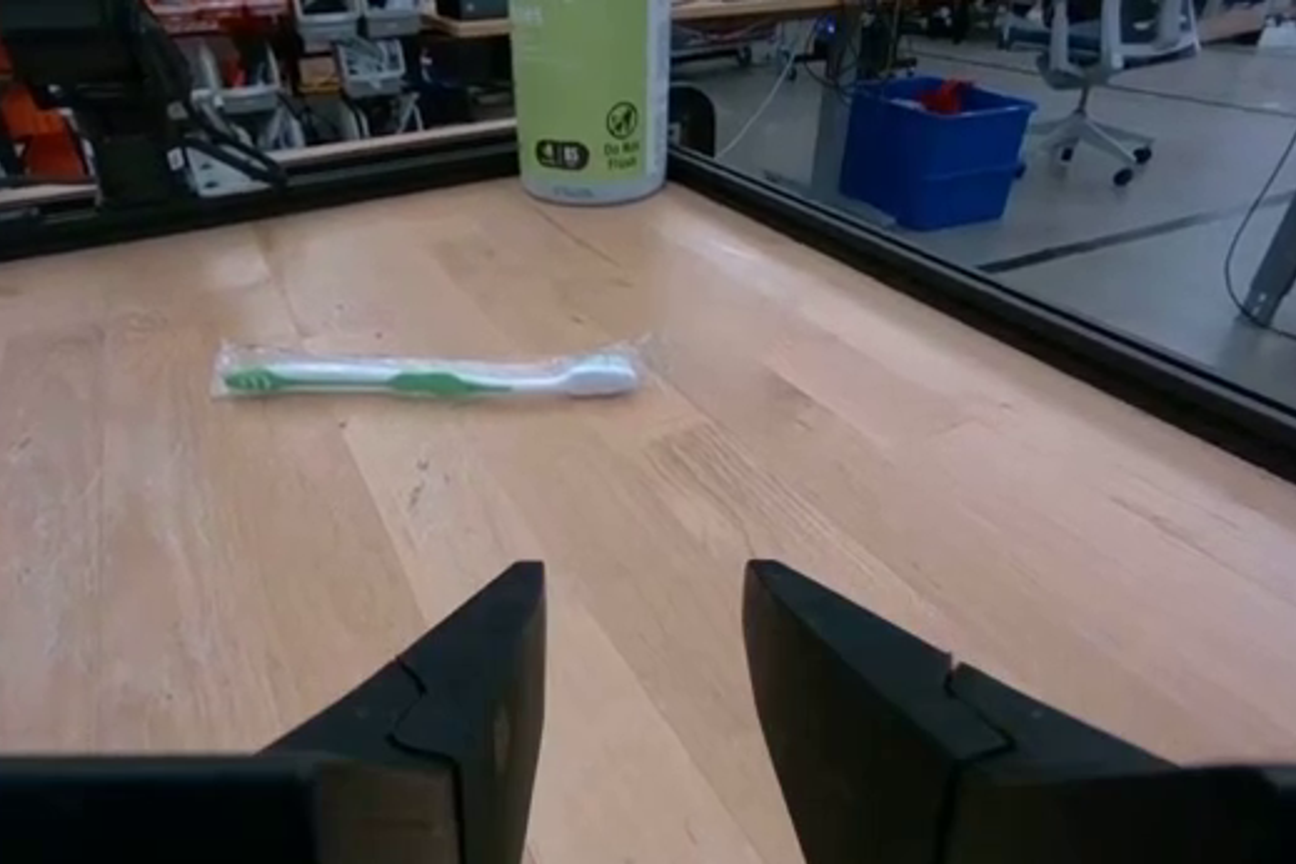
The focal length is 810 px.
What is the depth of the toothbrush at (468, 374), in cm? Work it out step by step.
True span ≈ 19.1 cm
Opposite edges: (223, 374), (638, 374)
Span in pixels = 638 - 223 = 415 px
Depth = focal length · true span / span in pixels = 810 · 19.1 / 415 = 37.3 cm
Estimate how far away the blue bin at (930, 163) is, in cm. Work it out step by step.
True span ≈ 55.2 cm
Opposite edges: (846, 136), (1015, 173)
Span in pixels = √((1015 - 846)² + (173 - 136)²) = 173 px
Depth = focal length · true span / span in pixels = 810 · 55.2 / 173 = 258.5 cm
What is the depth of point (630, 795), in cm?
20.0
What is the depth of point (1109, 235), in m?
2.611
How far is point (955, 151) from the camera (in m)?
2.512
